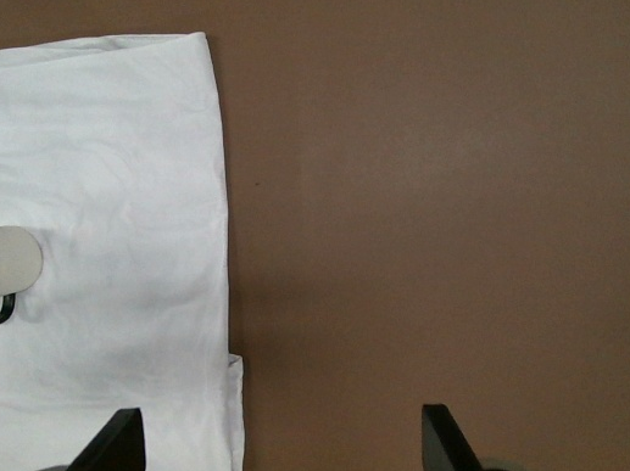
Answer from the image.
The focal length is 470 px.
Q1. Depth to the cloth @ x=105, y=132, please. I need it in centimeters.
A1. around 60.4 centimetres

Q2. Depth to the surface at x=165, y=37, please. I need it in centimeters.
A2. around 59.6 centimetres

Q3. Depth to the surface at x=196, y=141, please. I need it in centimeters.
A3. around 59.9 centimetres

